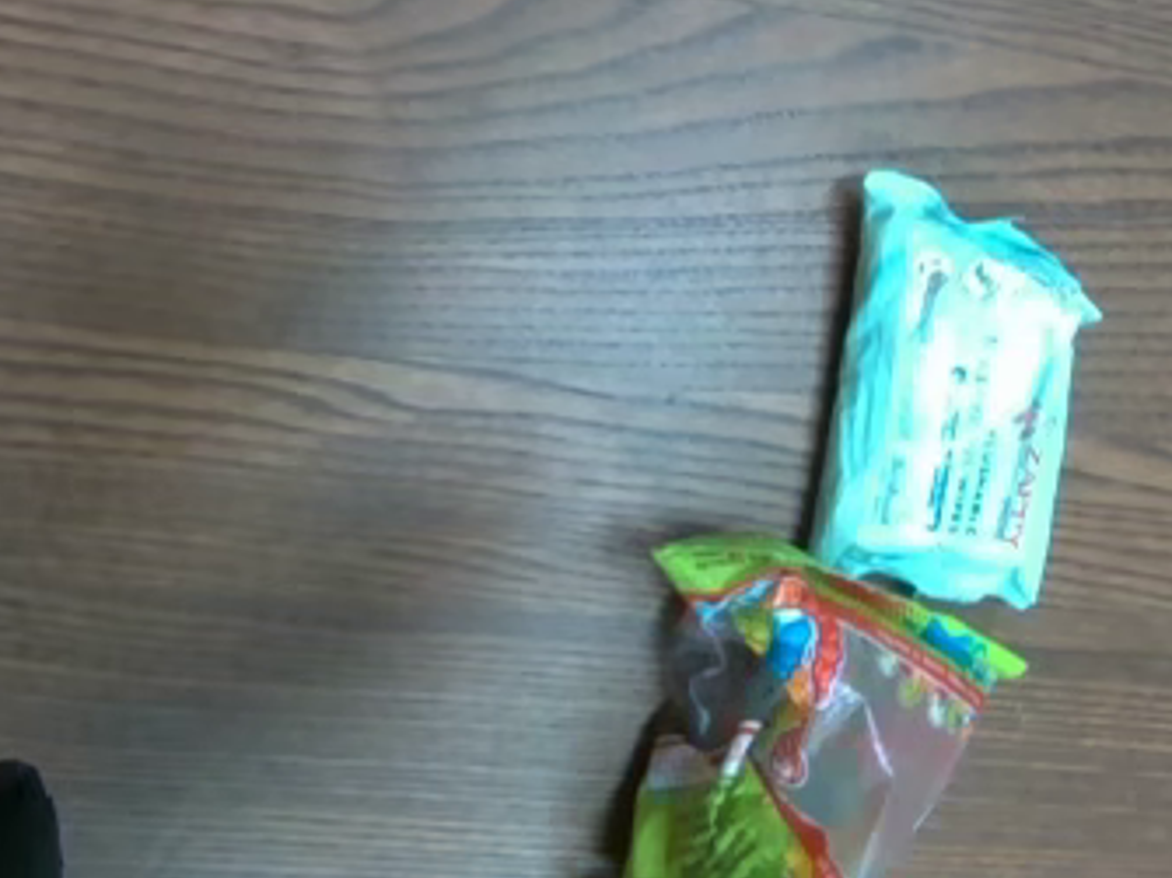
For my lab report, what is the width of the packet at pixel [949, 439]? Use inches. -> 2.7 in
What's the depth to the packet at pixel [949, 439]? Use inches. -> 13.3 in
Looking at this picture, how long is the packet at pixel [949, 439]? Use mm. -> 115 mm
